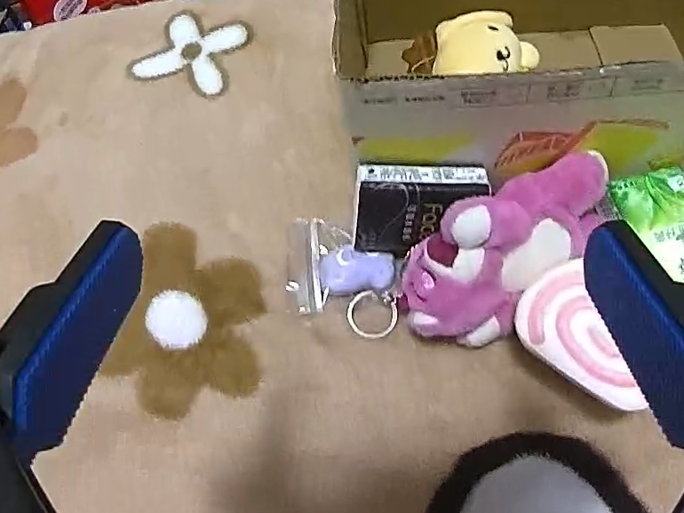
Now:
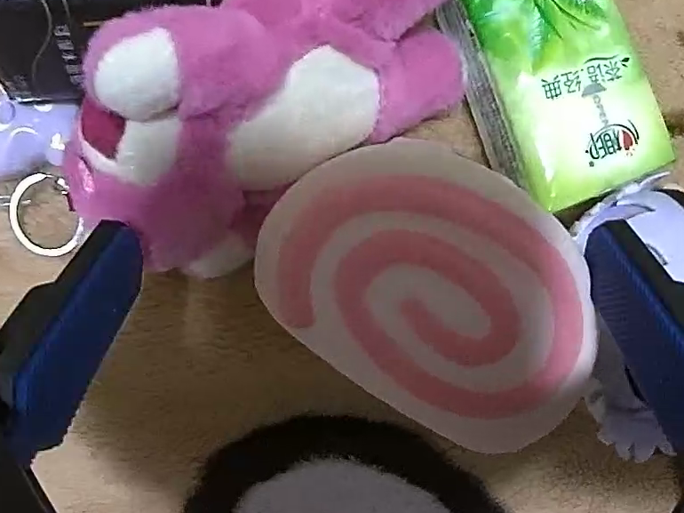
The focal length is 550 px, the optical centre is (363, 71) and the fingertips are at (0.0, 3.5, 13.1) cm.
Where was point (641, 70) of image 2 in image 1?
out of view
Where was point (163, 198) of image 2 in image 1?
[470, 290]
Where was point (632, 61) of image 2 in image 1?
out of view
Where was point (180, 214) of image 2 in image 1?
[476, 300]
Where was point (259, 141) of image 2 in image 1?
[516, 262]
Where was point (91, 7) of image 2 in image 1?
[430, 197]
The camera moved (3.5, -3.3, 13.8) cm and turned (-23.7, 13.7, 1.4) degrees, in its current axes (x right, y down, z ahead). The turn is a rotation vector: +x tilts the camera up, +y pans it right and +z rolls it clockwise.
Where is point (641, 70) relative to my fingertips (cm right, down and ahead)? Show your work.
Match in image 1: out of view, so can't triangulate
Depth by eye ≈ 15.3 cm
Right of the camera ≈ 8.5 cm
Down from the camera ≈ 0.0 cm
From the fingertips = (right, down, depth) - fingertips = (8.5, 0.0, 15.3) - (0.0, 3.5, 13.1) = (8.5, -3.5, 2.2) cm
Would the fingertips close on that exact spot? no
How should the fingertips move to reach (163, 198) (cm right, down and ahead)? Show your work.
Match in image 1: (470, 290)
Lens distortion: too large to triangulate
Depth by eye ≈ 11.4 cm
Right of the camera ≈ -4.5 cm
Down from the camera ≈ 2.8 cm
From the fingertips = (right, down, depth) - fingertips = (-4.5, 2.8, 11.4) - (0.0, 3.5, 13.1) = (-4.5, -0.7, -1.7) cm
Would the fingertips close on that exact spot? maybe
